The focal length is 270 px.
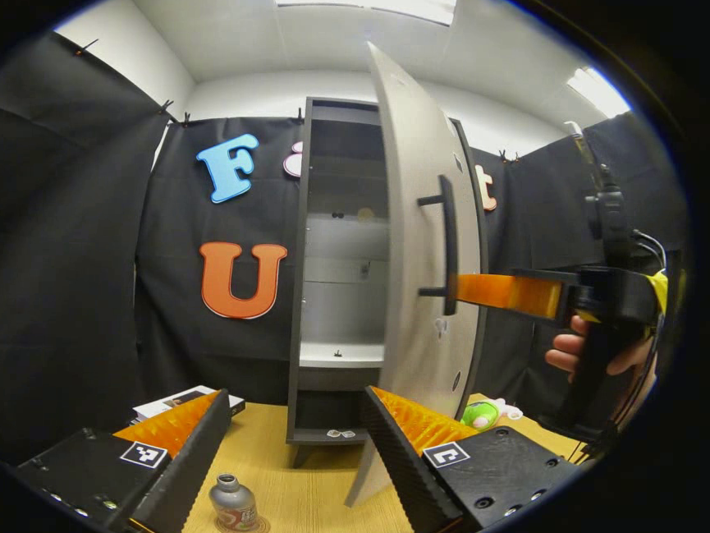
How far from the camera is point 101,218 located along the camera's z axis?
523 millimetres

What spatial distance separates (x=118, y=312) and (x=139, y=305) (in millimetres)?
101

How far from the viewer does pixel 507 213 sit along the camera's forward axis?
1.123 m

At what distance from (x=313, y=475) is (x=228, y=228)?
878 mm

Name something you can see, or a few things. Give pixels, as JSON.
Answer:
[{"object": "coaster", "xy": [263, 530]}]

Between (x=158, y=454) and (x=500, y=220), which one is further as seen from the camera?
(x=500, y=220)

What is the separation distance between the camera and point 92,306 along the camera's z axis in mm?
485

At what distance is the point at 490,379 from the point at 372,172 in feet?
3.524

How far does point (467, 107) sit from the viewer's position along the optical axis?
142.2 cm

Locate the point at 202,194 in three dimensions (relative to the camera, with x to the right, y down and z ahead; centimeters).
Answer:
(-55.8, -32.0, 83.2)

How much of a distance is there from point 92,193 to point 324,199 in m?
0.751

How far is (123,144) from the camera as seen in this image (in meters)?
0.561

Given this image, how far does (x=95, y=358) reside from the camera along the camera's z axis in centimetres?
46.1

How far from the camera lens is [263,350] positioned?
0.766 meters

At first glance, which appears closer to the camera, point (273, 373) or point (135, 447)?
point (135, 447)

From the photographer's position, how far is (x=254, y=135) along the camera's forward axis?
0.940 meters

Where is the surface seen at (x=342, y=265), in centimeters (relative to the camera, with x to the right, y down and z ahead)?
(-3.2, -0.2, 68.9)
